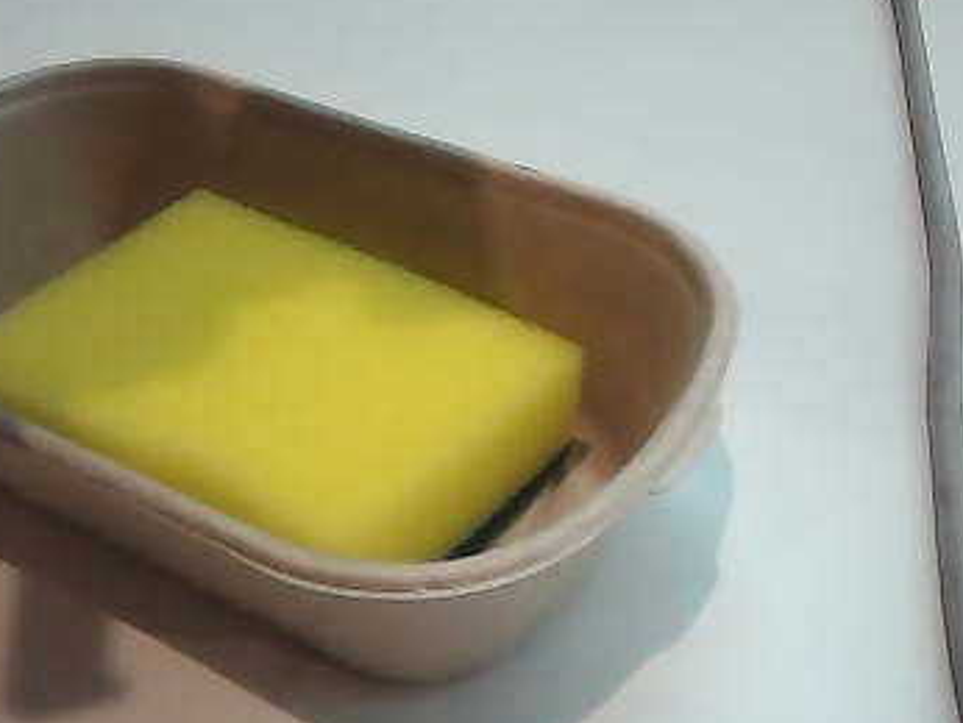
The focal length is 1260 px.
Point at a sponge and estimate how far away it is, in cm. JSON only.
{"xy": [299, 382], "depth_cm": 24.1}
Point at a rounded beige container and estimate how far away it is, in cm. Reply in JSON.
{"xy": [1, 187], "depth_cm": 28.8}
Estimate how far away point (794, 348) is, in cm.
29.5
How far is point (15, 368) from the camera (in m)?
0.244
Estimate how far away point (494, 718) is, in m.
0.221
